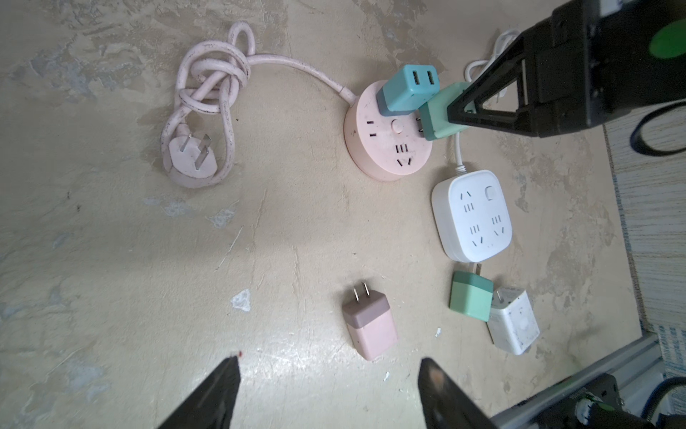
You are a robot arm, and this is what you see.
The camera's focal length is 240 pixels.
Assuming x increases rightward, does the white socket block seen at (x=513, y=326) have a larger x-coordinate than the image's centre pixel?
Answer: yes
If a tool sits on the left side of the white socket block seen at (x=513, y=326) in the camera's view and pushes it sideways, will the white socket block seen at (x=513, y=326) move away from the gripper?
Answer: yes
